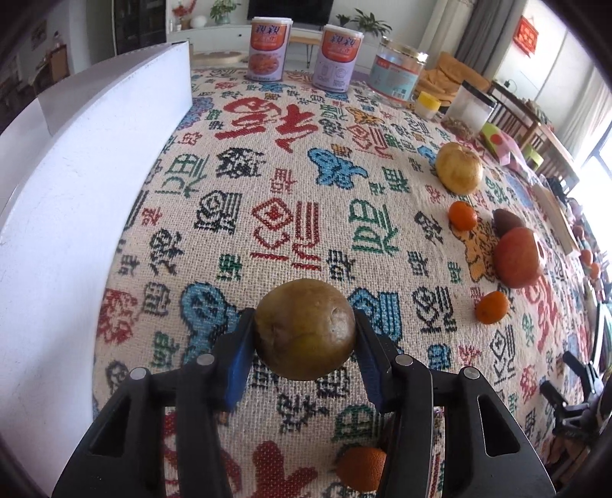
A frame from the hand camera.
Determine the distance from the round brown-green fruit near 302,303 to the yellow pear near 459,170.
241 millimetres
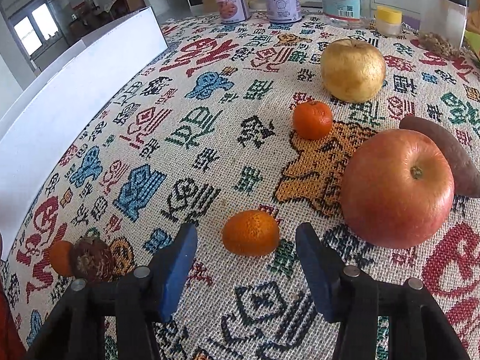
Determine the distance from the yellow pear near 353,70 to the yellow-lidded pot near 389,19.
231 millimetres
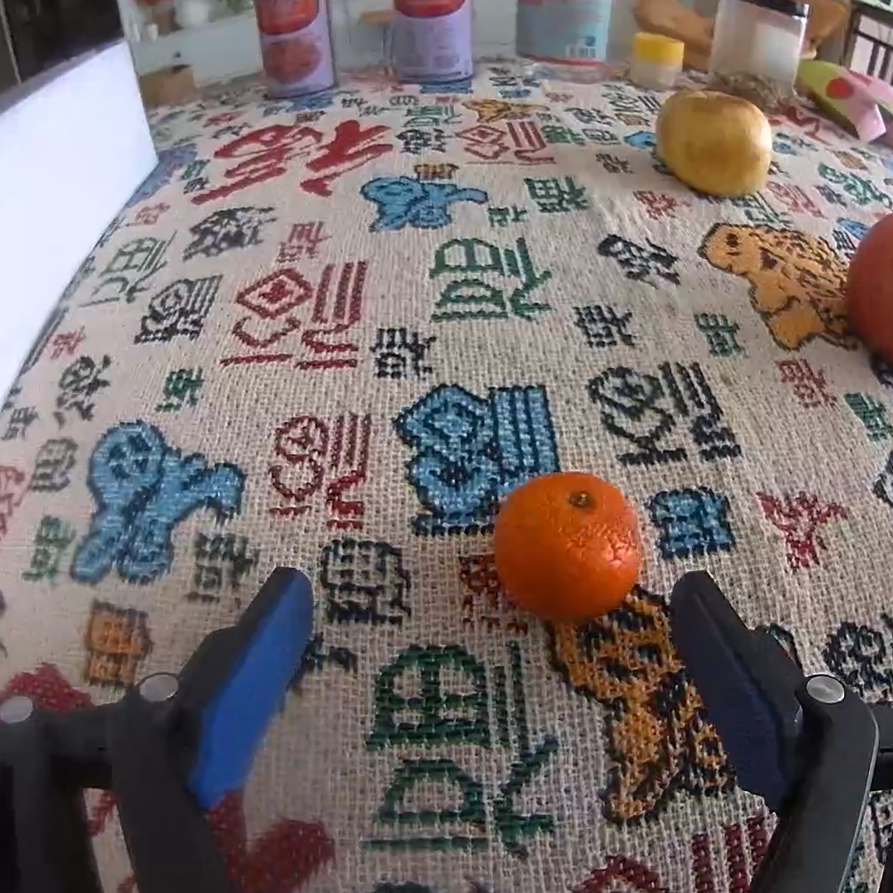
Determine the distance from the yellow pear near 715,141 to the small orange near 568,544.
226 millimetres
